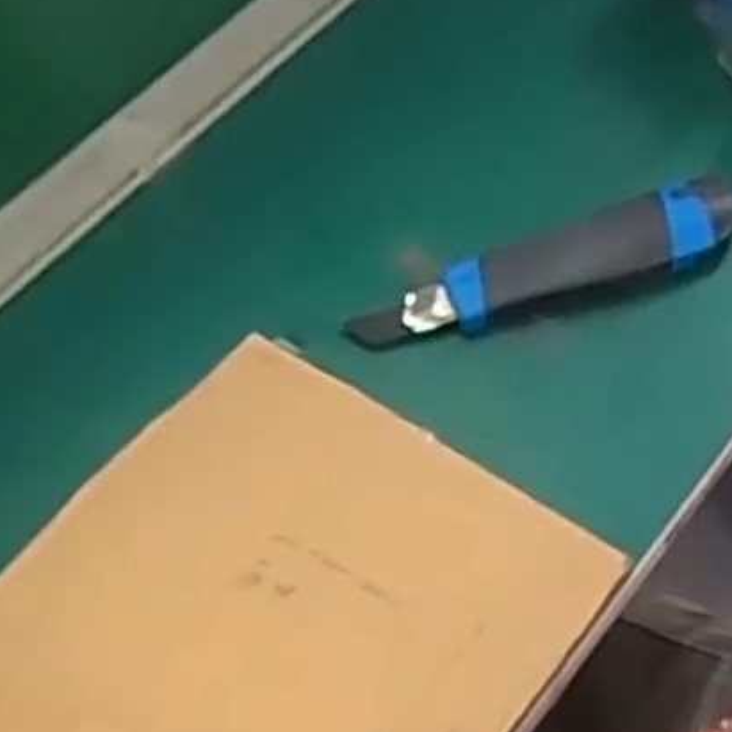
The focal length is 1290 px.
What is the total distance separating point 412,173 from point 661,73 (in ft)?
0.531

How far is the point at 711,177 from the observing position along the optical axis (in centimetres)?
61.7

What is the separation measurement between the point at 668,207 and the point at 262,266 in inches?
9.94

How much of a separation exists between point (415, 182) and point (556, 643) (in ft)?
1.303

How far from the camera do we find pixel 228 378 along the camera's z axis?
0.563 meters

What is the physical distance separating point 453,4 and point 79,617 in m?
0.443

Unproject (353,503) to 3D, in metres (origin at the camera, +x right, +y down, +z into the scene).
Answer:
(-0.005, 0.055, 0.519)

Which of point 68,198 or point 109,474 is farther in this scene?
point 68,198

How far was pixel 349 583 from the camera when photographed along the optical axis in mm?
500

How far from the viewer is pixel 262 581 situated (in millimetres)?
505

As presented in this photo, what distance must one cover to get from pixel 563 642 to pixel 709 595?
0.834m

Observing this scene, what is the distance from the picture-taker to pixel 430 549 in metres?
0.503

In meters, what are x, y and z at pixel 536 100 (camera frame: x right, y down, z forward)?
(0.107, -0.161, 0.815)

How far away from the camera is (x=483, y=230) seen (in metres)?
0.827

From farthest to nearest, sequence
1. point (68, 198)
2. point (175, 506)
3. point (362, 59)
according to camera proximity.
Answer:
point (362, 59) > point (68, 198) > point (175, 506)

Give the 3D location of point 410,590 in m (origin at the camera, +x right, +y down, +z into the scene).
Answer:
(0.017, 0.087, 0.494)

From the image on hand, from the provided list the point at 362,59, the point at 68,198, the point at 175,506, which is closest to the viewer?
the point at 175,506

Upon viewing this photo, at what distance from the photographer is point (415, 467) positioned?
527 millimetres

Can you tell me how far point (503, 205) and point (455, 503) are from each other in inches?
14.01

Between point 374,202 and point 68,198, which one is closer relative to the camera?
point 68,198

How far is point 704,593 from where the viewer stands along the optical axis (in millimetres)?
1256

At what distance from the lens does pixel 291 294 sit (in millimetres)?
764
